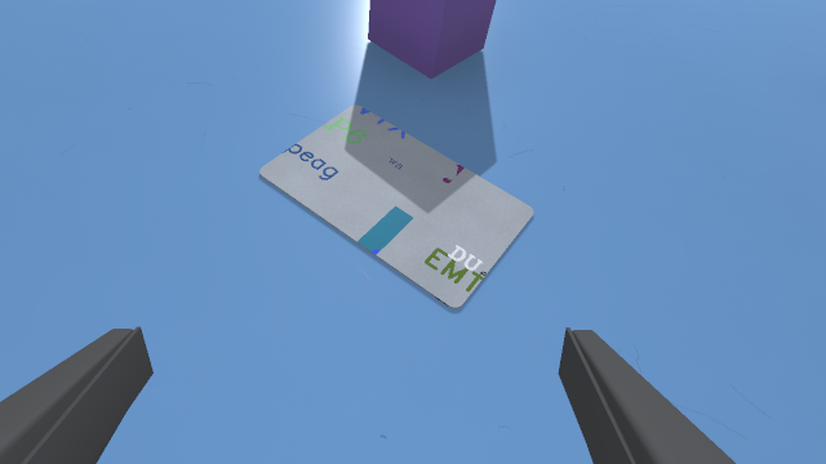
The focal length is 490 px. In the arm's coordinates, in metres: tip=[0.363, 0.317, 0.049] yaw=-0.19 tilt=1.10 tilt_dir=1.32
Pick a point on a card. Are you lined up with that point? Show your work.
Card: pixel (402, 201)
Where the gripper would land if lowered straight down: (350, 418)
Gap right in the image ~ 0.012 m
Gap up in the image ~ 0.075 m
Image right, in the arm's axes = (cos(yaw), sin(yaw)) = (cos(-0.19), sin(-0.19)) = (0.982, -0.189)
Image up, in the arm's axes = (-sin(yaw), cos(yaw)) = (0.189, 0.982)
Move = gap right * image right + gap up * image up = 0.012 * (0.982, -0.189) + 0.075 * (0.189, 0.982) = (0.026, 0.071) m
New position = tip + move = (0.363, 0.317) + (0.026, 0.071) = (0.389, 0.388) m
Distance to move = sqrt(0.026**2 + 0.071**2) = 0.076 m
Lined up (within 0.02 m)? 0.076 >= 0.02, so no
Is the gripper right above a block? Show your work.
Block: pixel (430, 31)
Where the gripper would land if lowered straight down: (350, 418)
Gap right in the image ~ 0.021 m
Gap up in the image ~ 0.152 m
Image right, in the arm's axes = (cos(yaw), sin(yaw)) = (cos(-0.19), sin(-0.19)) = (0.982, -0.189)
Image up, in the arm's axes = (-sin(yaw), cos(yaw)) = (0.189, 0.982)
Move = gap right * image right + gap up * image up = 0.021 * (0.982, -0.189) + 0.152 * (0.189, 0.982) = (0.049, 0.145) m
New position = tip + move = (0.363, 0.317) + (0.049, 0.145) = (0.412, 0.462) m
Distance to move = sqrt(0.049**2 + 0.145**2) = 0.153 m
Lined up (within 0.02 m)? 0.153 >= 0.02, so no
